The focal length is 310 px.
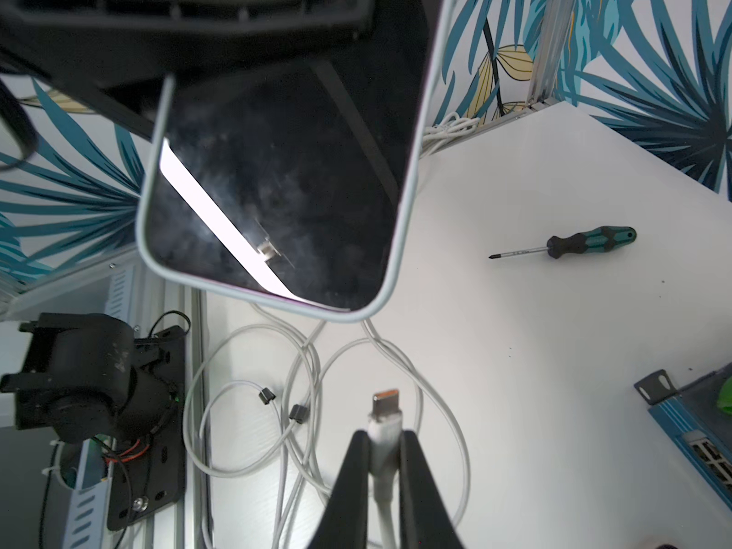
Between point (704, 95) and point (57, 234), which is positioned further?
point (57, 234)

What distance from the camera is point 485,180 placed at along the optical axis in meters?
0.489

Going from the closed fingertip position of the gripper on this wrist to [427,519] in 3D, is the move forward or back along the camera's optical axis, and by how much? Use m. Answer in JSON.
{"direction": "back", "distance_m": 0.033}

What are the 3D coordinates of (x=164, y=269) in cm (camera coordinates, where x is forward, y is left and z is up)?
(8.9, 5.6, 0.1)

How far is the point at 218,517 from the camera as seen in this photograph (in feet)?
1.019

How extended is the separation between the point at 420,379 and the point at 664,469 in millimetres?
222

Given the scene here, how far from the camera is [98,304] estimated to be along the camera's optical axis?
49.9 cm

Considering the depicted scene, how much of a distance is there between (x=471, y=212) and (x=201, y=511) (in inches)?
18.36

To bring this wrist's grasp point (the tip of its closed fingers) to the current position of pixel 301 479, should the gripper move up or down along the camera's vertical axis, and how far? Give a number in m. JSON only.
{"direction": "down", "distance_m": 0.138}

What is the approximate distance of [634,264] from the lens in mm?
362

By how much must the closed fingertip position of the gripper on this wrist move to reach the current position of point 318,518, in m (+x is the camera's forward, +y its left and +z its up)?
(0.195, 0.049, -0.161)

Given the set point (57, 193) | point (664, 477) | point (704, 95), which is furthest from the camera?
point (57, 193)

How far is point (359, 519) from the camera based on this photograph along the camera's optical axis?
6.4cm

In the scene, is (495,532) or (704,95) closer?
(495,532)

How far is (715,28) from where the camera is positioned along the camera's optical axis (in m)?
0.350

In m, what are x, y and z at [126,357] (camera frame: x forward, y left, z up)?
(0.296, 0.218, -0.071)

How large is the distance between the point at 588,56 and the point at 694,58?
0.164 m

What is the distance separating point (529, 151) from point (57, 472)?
75.1cm

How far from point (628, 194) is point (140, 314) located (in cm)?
72.3

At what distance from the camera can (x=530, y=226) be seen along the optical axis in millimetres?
423

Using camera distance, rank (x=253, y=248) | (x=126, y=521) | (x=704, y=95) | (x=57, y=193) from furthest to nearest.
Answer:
(x=57, y=193), (x=704, y=95), (x=126, y=521), (x=253, y=248)

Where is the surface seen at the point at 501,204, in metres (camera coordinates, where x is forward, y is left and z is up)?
(0.455, -0.206, 0.100)

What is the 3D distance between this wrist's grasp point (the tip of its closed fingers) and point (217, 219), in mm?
80

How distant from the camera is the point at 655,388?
26.9 cm

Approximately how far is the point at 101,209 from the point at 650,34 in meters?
0.862

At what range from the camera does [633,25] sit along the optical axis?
429 millimetres

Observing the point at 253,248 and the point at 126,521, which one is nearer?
the point at 253,248
